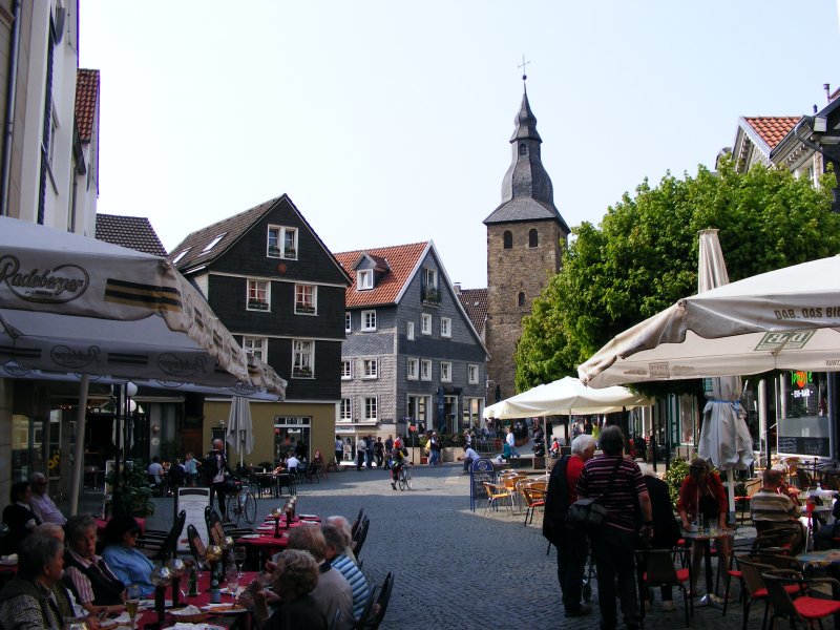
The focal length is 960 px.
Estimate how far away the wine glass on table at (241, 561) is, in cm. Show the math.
Opposite edges: (238, 545), (241, 573)
True span ≈ 32.1 cm
Span in the image = √((241 - 238)² + (573 - 545)²) = 28 px
Depth = focal length × true span / span in the image = 960 × 32.1 / 28 = 1100.6 cm
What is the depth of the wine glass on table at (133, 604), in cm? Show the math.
Opposite edges: (131, 585), (134, 629)
True span ≈ 28.9 cm
Span in the image = √((134 - 131)² + (629 - 585)²) = 44 px
Depth = focal length × true span / span in the image = 960 × 28.9 / 44 = 630.5 cm
